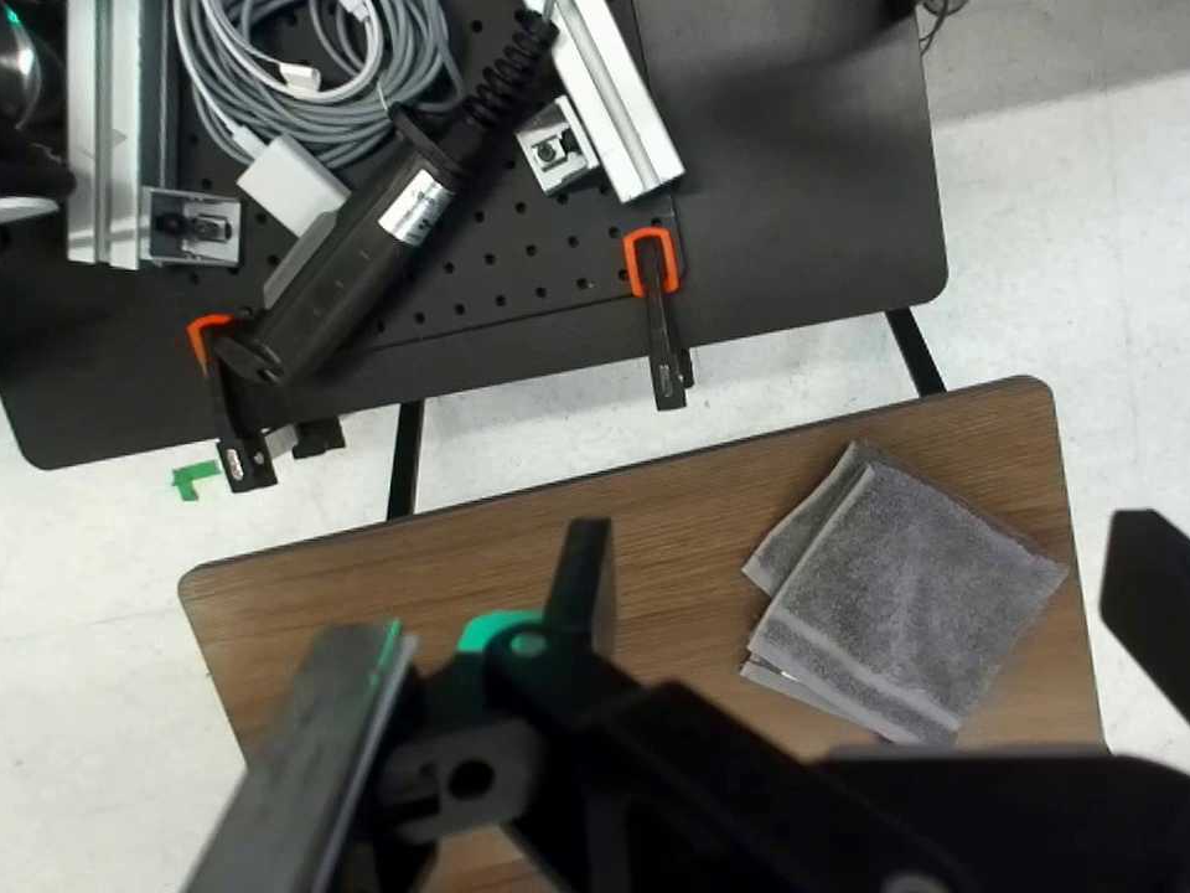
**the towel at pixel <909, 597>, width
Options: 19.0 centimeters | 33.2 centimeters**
19.0 centimeters

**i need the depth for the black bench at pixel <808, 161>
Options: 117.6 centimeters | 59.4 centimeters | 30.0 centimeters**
59.4 centimeters

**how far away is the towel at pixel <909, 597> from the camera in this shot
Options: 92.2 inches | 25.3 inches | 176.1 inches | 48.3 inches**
25.3 inches

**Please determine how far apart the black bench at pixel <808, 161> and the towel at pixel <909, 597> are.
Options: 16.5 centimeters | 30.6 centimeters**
30.6 centimeters

